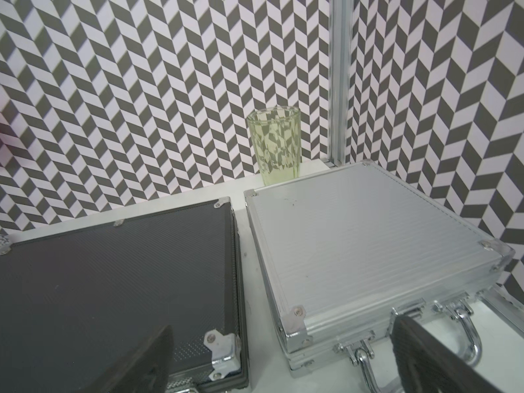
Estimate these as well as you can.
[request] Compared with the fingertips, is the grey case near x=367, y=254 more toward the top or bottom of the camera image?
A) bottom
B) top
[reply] B
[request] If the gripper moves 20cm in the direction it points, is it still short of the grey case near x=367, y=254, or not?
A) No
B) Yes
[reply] A
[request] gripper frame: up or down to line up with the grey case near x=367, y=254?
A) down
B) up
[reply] A
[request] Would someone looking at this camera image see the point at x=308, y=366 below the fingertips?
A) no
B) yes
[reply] B
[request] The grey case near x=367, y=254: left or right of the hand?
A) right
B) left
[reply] A
